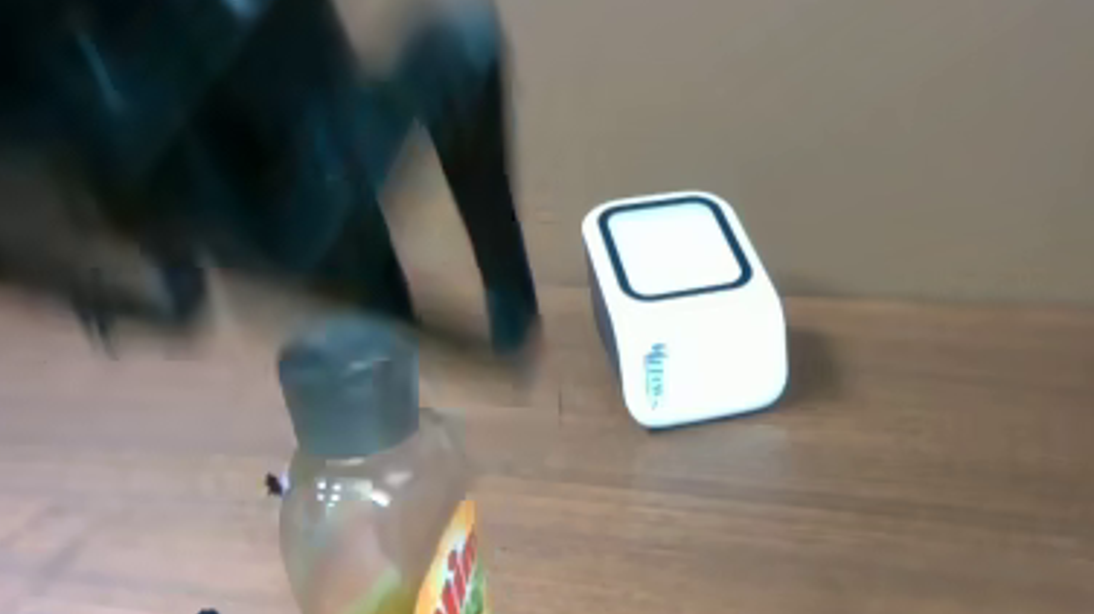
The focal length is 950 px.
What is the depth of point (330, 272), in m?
0.133
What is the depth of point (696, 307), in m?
0.483
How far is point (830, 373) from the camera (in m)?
0.539
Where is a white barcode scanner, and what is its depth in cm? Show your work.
Pixel: (685, 309)
Endpoints: (602, 322), (774, 289)
Size in pixels = √((774 − 602)² + (322 − 289)²) = 175 px
Physical size ≈ 9.1 cm
Depth = focal length × physical size / size in pixels = 950 × 9.1 / 175 = 49.4 cm
